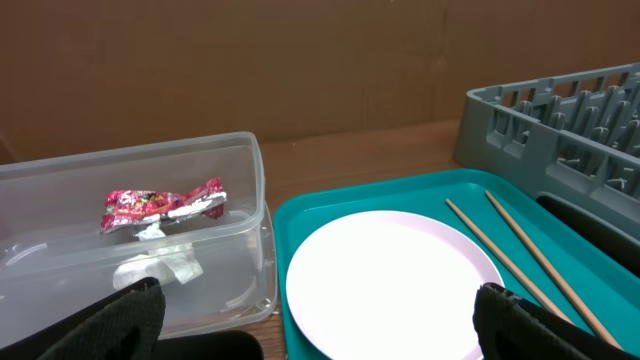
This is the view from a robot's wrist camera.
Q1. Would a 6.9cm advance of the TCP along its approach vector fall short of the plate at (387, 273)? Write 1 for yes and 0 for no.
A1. 1

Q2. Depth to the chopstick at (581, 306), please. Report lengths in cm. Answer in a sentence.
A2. In camera coordinates, the chopstick at (581, 306) has a depth of 26.4cm.

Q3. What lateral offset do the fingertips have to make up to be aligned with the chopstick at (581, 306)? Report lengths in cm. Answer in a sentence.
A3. Seen from the wrist camera, the chopstick at (581, 306) is offset from the fingertips by 21.4cm right.

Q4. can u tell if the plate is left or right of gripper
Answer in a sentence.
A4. For alignment with the plate, the direction of travel is right.

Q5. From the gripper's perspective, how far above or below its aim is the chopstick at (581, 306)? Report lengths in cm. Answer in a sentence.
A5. According to the wrist camera, the chopstick at (581, 306) sits relative to the claw's center line at 13.7cm down.

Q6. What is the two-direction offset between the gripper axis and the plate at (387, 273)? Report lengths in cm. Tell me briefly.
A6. It's 6.4cm right and 14.4cm down in the gripper's frame.

